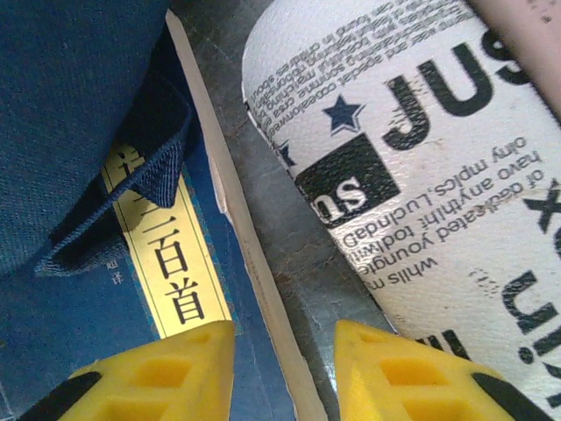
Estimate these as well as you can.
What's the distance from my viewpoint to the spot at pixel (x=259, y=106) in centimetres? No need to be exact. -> 9 centimeters
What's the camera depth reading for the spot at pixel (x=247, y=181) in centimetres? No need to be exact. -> 12 centimeters
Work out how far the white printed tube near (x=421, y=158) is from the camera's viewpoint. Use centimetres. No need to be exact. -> 7 centimeters
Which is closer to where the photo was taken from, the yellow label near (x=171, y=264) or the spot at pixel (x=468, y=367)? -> the spot at pixel (x=468, y=367)
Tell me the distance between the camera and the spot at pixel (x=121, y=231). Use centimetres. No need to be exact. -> 12 centimeters
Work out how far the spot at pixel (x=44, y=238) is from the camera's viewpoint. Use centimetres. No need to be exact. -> 9 centimeters
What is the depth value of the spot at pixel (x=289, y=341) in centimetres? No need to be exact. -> 12 centimeters
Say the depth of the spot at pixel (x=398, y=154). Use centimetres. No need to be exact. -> 7 centimeters
